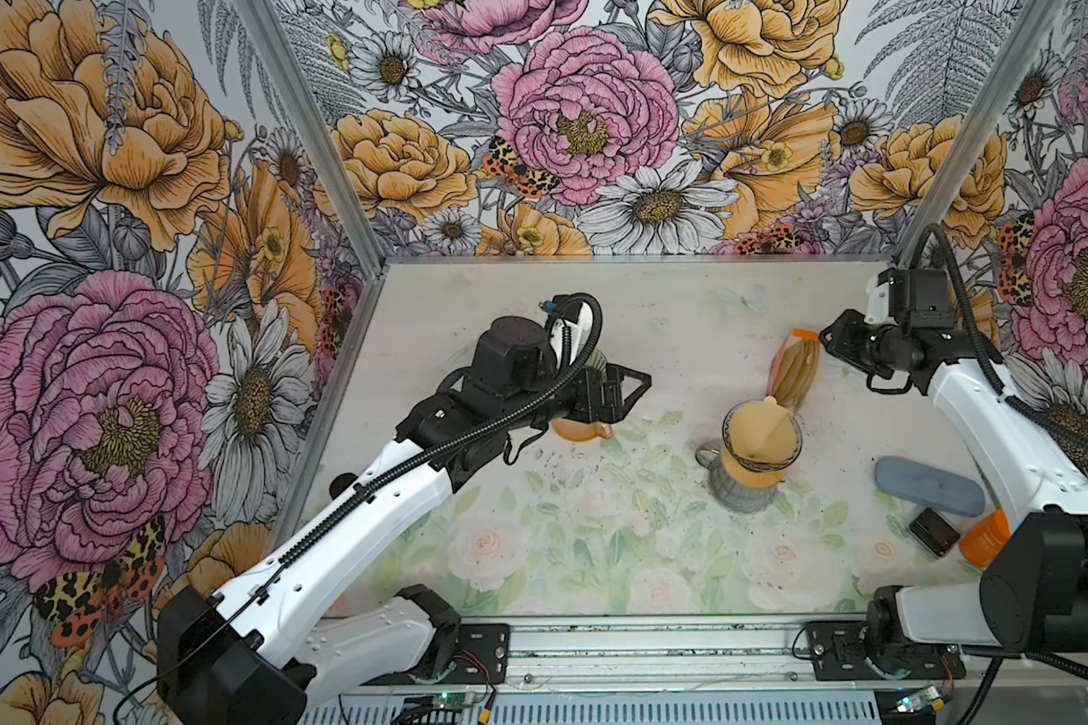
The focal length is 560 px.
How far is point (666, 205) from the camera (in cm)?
118.5
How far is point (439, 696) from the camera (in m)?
0.722
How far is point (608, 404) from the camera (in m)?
0.635
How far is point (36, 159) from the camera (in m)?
0.545
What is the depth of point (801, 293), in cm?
121.4
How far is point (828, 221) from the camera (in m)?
1.219
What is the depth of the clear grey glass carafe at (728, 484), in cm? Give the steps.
Actual span ≈ 12.7 cm
Opposite edges: (693, 461), (764, 506)
Span in the image = sqrt((764 - 693)^2 + (506 - 461)^2) = 84 px
Distance = focal length * actual span / span in the image = 560 * 12.7 / 84 = 84.7 cm
